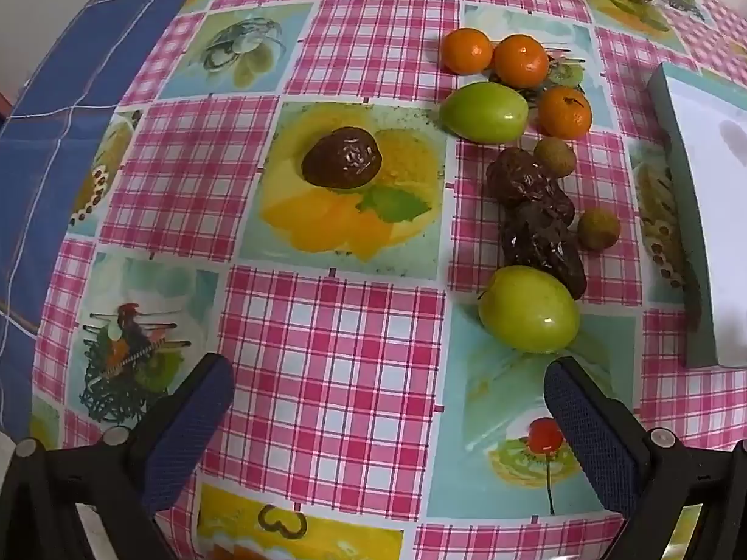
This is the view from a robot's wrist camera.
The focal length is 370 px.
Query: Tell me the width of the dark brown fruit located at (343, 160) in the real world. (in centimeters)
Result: about 4.4 cm
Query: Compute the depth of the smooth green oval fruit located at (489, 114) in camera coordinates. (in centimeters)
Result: about 19.4 cm
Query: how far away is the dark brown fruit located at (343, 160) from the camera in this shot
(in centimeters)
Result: about 19.1 cm
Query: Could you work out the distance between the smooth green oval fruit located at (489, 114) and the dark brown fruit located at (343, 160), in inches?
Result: about 3.3 in
